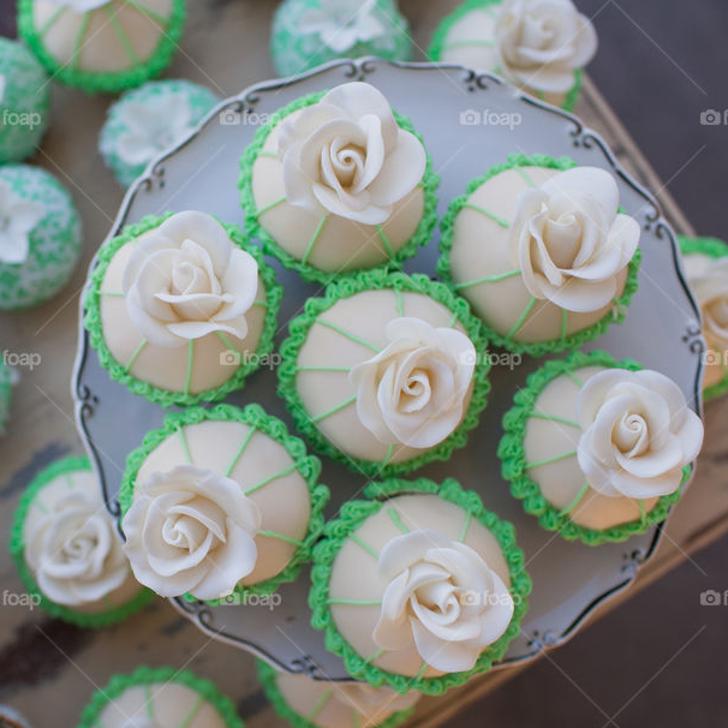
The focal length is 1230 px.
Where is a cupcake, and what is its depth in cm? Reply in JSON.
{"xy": [417, 586], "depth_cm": 43.9}
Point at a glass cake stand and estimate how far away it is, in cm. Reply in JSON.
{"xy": [459, 154], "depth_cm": 51.5}
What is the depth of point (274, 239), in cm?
48.7
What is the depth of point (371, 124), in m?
0.45
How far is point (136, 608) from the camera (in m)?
0.61
